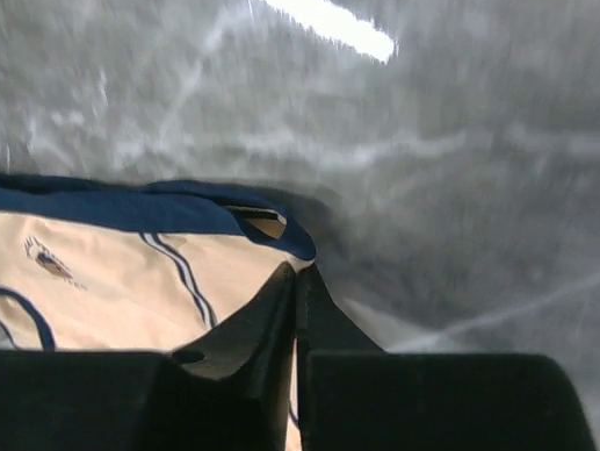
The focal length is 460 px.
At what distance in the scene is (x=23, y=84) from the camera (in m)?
0.166

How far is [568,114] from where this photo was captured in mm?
89

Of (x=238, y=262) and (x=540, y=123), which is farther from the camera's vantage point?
(x=238, y=262)

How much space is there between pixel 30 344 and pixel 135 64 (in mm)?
244

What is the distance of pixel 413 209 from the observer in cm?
11.9

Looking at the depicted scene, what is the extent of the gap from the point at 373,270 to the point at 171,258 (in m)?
0.082

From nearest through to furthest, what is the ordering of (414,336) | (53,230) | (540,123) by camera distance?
(540,123) → (414,336) → (53,230)

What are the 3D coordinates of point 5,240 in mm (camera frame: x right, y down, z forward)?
(-154, 8, 242)

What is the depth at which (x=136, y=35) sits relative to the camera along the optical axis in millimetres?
129

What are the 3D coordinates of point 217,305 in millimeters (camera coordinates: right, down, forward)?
(-32, 31, 180)

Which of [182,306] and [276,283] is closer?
[276,283]

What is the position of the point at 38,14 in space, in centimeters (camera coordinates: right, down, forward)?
(-8.2, -6.6, 14.2)

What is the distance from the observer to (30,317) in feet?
0.922

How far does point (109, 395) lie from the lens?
0.033 meters

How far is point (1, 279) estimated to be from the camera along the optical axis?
0.271m

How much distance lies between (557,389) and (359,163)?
9.1cm

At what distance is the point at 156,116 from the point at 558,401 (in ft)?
0.450

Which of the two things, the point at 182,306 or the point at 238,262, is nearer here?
the point at 238,262

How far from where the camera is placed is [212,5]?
0.112 meters

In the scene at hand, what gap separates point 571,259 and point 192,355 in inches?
3.48

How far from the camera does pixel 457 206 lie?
11.2cm

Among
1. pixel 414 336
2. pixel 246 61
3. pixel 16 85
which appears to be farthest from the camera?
pixel 16 85

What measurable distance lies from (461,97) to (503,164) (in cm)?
1.8
